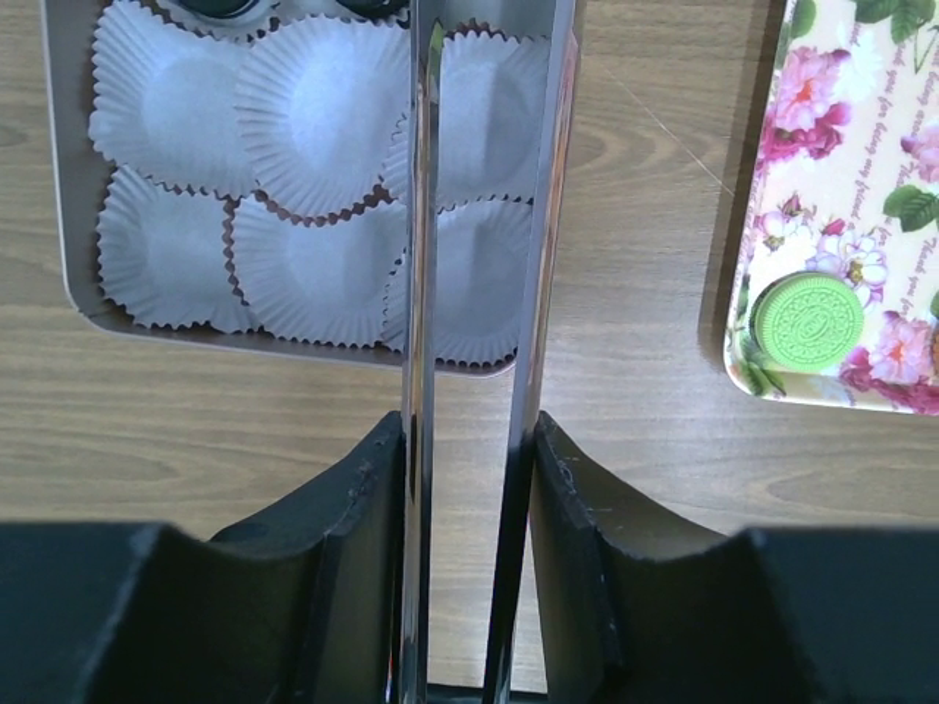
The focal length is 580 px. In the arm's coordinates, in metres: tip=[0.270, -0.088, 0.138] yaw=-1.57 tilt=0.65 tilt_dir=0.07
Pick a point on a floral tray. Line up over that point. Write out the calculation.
Floral tray: pixel (842, 206)
Going straight down, the gripper lands at: (481, 346)
Gap right in the picture ≈ 0.156 m
Gap up in the picture ≈ 0.058 m
Picture right, in the arm's axes = (cos(yaw), sin(yaw)) = (cos(-1.57), sin(-1.57)) = (0.001, -1.000)
Picture up, in the arm's axes = (-sin(yaw), cos(yaw)) = (1.000, 0.001)
Move = gap right * picture right + gap up * picture up = 0.156 * (0.001, -1.000) + 0.058 * (1.000, 0.001) = (0.058, -0.156) m
Target = tip + move = (0.270, -0.088) + (0.058, -0.156) = (0.328, -0.244) m
Distance to move = sqrt(0.058^2 + (-0.156)^2) = 0.166 m
Lined up already (within 0.02 m)? 0.166 >= 0.02, so no
